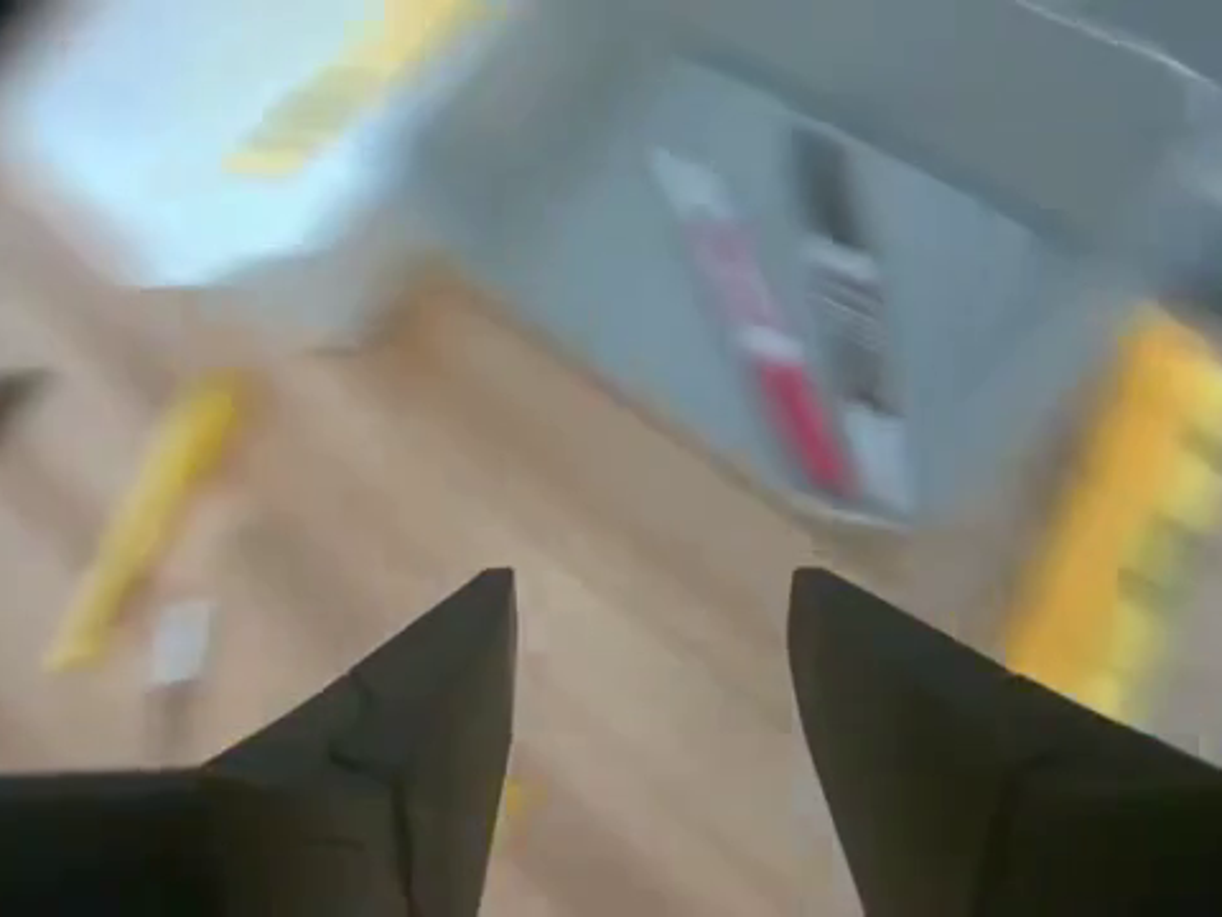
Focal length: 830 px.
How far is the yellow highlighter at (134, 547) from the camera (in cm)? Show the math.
Real span ≈ 13.3 cm
Endpoints: (72, 666), (226, 373)
Span in the image = √((226 - 72)² + (666 - 373)²) = 331 px
Distance from the camera = focal length × real span / span in the image = 830 × 13.3 / 331 = 33.4 cm
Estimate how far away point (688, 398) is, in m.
0.29
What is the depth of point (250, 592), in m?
0.32
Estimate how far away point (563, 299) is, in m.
0.31
